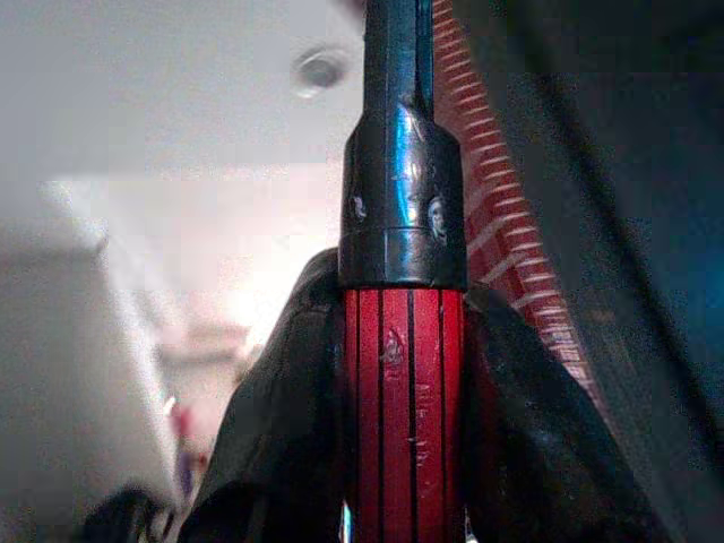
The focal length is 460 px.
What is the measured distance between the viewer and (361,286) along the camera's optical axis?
0.232 ft

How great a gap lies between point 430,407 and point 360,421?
0.010m

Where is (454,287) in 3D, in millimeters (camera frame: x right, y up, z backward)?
(13, -3, -73)

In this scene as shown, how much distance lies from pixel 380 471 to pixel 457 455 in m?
0.012

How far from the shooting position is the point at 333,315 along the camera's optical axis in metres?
0.067

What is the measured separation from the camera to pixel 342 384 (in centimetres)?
6.4

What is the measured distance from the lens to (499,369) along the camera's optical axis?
63mm

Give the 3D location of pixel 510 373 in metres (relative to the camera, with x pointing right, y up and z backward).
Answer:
(0.019, -0.014, -0.062)

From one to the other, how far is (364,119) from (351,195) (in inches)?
0.53

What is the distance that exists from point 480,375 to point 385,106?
45 millimetres

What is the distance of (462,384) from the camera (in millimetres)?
72

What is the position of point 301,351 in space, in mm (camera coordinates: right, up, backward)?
(-9, -11, -61)

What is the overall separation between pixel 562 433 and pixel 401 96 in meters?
0.056

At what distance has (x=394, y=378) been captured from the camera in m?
0.067

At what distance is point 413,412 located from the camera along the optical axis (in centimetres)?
6.6

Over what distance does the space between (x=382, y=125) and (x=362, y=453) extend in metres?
0.051

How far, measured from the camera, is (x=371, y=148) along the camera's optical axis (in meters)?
0.075

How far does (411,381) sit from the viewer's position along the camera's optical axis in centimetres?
6.7
